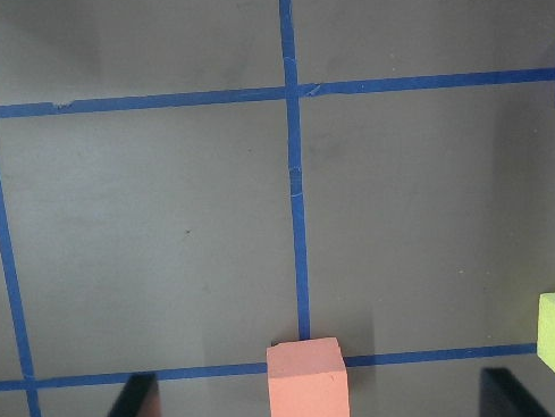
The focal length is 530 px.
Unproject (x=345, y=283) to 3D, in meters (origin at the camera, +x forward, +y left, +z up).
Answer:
(0.456, -0.059, -0.064)

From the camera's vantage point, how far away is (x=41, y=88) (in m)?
0.41

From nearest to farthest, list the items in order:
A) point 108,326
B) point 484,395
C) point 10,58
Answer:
point 484,395, point 10,58, point 108,326

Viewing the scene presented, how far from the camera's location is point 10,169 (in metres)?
0.43

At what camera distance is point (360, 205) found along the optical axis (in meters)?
0.44

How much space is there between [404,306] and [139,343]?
23.4cm

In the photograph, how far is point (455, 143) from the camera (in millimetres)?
431

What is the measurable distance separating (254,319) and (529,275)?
241mm

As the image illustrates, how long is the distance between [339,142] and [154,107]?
0.497 ft

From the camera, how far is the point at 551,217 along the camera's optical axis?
0.45 meters

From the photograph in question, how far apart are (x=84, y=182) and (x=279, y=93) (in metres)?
0.17

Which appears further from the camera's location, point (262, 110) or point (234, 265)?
point (234, 265)

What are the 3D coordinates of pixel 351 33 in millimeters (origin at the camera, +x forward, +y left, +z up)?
(410, -58, 137)

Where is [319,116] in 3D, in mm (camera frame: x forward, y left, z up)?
(424, -34, 74)

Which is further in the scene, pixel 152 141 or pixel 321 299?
pixel 321 299

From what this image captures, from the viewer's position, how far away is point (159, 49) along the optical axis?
40.9 centimetres

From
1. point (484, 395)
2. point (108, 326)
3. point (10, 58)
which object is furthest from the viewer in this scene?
point (108, 326)

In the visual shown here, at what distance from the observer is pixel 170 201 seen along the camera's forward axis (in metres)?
0.44

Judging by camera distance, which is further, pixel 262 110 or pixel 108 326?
pixel 108 326

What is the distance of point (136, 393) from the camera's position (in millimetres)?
134

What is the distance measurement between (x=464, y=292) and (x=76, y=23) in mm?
388

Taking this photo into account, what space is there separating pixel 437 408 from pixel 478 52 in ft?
1.03

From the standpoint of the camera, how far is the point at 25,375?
0.47 meters
